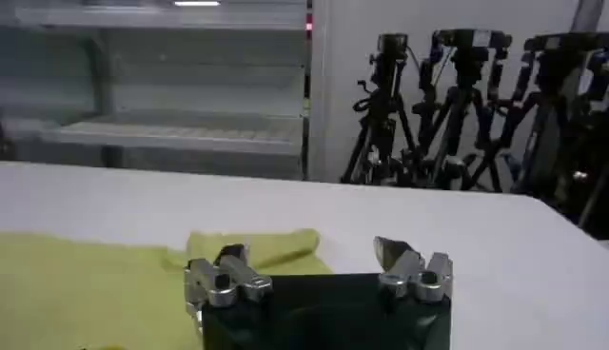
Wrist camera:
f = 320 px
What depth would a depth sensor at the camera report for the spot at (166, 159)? about 143 cm
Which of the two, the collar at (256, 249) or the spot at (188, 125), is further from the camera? the spot at (188, 125)
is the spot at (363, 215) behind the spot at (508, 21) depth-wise nope
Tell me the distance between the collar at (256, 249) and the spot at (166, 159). about 124 cm
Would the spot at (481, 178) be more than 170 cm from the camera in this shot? nope
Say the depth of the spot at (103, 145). about 142 cm
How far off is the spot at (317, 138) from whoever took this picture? about 144 cm
